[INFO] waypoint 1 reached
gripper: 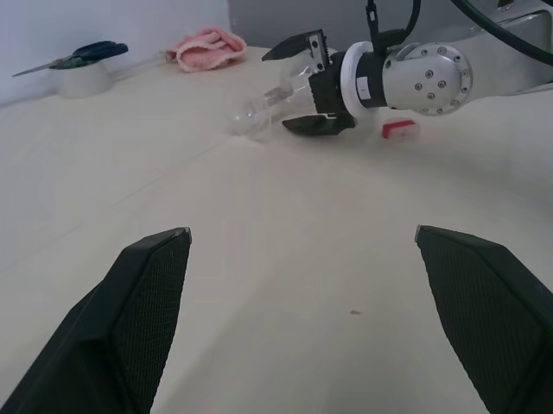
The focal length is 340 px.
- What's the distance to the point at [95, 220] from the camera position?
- 11 in
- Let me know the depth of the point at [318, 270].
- 9 in
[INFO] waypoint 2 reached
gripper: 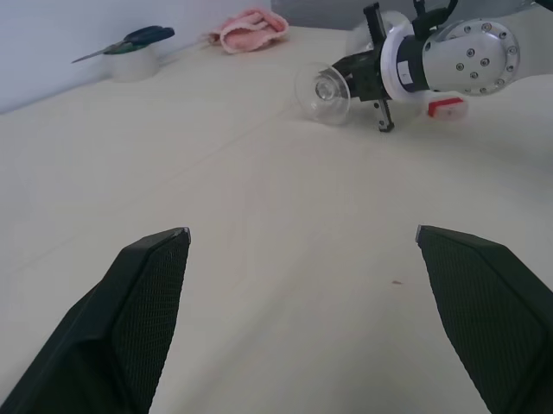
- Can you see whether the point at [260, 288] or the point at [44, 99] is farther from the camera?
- the point at [44, 99]
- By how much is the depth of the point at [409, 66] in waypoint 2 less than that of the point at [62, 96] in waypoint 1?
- 11 in
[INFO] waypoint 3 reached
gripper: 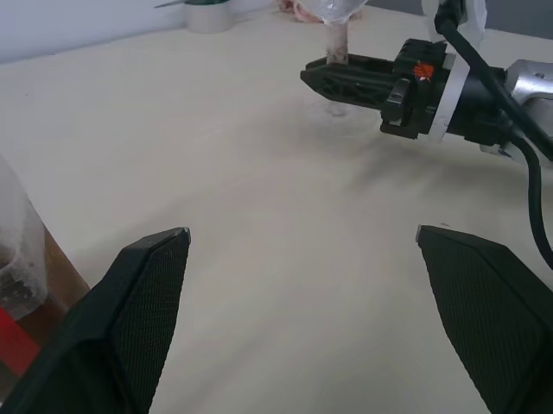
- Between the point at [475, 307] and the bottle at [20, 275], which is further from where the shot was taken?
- the bottle at [20, 275]
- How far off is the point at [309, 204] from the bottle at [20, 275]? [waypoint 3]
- 7 in
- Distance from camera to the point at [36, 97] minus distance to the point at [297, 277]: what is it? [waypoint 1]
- 14 in
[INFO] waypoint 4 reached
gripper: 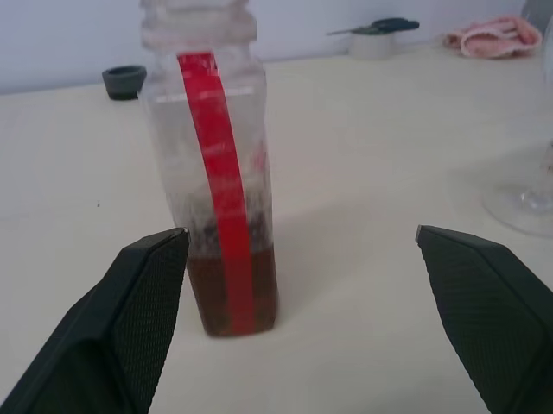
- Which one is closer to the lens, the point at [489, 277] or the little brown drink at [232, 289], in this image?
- the point at [489, 277]
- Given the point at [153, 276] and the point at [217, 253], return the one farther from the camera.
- the point at [217, 253]
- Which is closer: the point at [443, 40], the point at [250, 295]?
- the point at [250, 295]
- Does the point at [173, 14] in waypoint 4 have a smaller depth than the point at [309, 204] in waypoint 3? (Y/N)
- Y
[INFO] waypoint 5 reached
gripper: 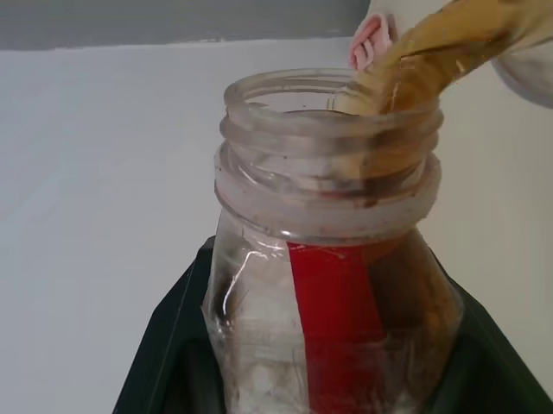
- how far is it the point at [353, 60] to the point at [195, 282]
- 23 in
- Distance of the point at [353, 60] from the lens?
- 23 in
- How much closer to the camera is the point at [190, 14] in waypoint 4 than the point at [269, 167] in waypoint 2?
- 9 in
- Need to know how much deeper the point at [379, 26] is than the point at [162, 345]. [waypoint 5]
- 19 in
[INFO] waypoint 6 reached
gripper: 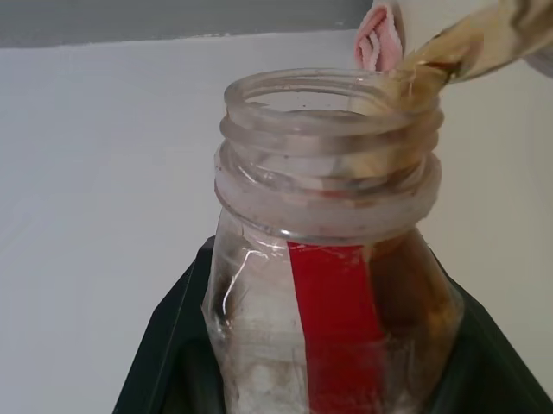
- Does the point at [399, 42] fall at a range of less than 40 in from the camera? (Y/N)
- Y
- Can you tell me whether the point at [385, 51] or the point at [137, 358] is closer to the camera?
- the point at [137, 358]
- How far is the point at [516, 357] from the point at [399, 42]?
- 23 in
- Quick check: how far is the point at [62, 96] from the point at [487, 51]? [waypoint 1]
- 24 in
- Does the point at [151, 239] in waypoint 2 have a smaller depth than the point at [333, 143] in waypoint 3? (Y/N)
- Y
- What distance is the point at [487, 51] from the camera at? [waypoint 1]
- 10 in
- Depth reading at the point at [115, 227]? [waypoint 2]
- 11 in
